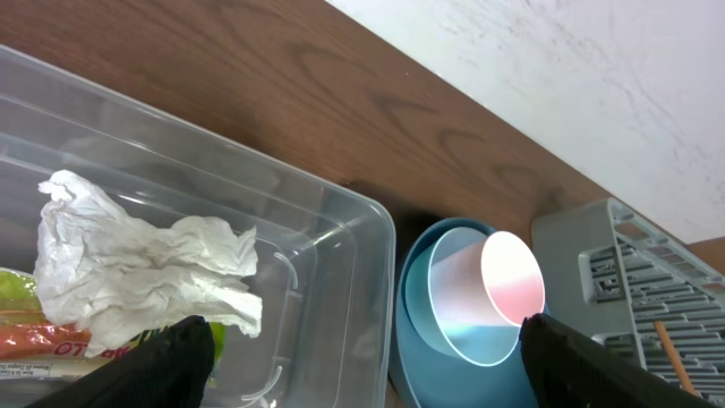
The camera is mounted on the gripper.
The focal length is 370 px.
Need the closer of the tissue at (x=135, y=272) and the spot at pixel (x=564, y=70) to the camera. Return JSON.
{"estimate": "tissue at (x=135, y=272)"}

Given the spot at pixel (x=146, y=292) and the spot at pixel (x=590, y=175), return the one farther from the camera. Return JSON.
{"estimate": "spot at pixel (x=590, y=175)"}

From where the camera sits, does the spot at pixel (x=320, y=144) lie nearer than the spot at pixel (x=50, y=175)? Return JSON.
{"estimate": false}

Estimate the distance between the camera and the spot at pixel (x=26, y=144). I need it in centimeters. Return JSON.
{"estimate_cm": 21.7}

How far into the scene is the spot at pixel (x=680, y=305), counting from the camera? I need it in centimeters. Return JSON.
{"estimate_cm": 61.7}

How distant is the spot at pixel (x=146, y=292) from the tissue at (x=135, y=272)? I need it in centimeters. Return JSON.
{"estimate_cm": 1.3}

I'd like to know the distance between the spot at pixel (x=320, y=144) and the spot at pixel (x=26, y=144). I need it in centimeters. Return JSON.
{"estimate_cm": 21.1}

